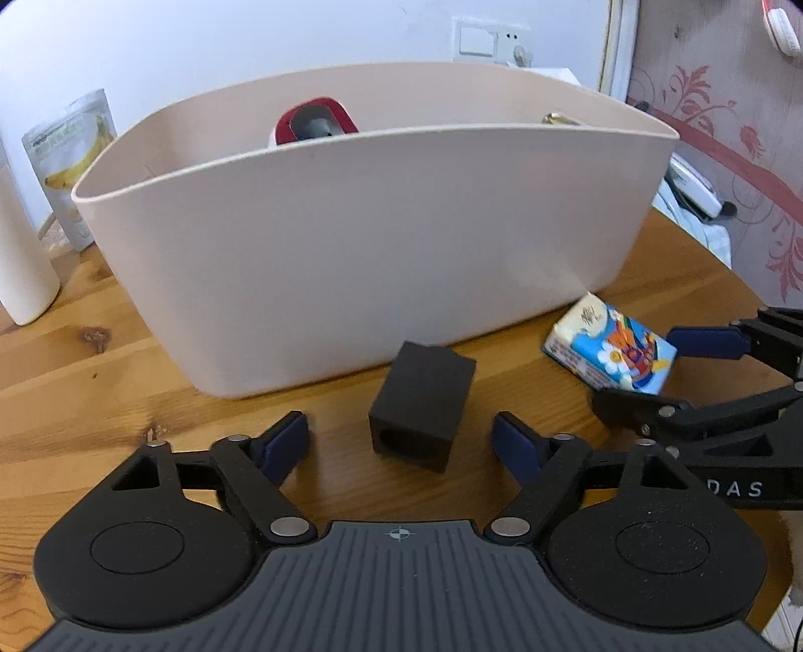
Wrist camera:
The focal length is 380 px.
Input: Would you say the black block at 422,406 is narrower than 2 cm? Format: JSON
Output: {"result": false}
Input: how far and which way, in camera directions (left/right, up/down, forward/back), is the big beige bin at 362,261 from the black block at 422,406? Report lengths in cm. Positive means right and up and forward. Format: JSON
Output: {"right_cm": -2.1, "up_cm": 5.1, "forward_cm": -1.5}
